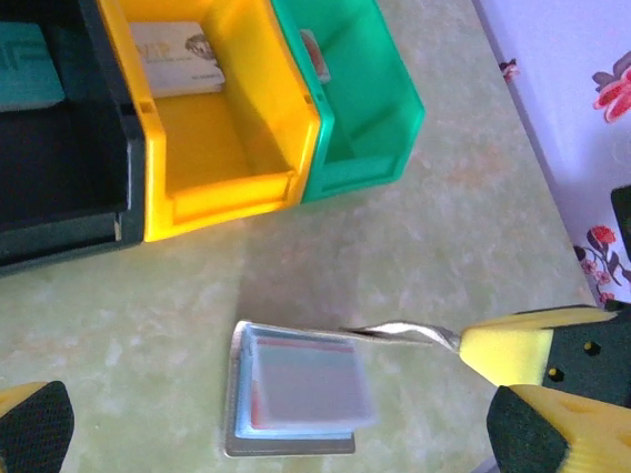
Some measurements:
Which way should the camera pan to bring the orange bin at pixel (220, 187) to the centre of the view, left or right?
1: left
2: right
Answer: 1
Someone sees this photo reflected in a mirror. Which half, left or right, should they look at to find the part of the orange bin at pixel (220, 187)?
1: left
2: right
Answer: 2
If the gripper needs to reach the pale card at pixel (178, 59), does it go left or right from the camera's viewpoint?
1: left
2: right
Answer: 1
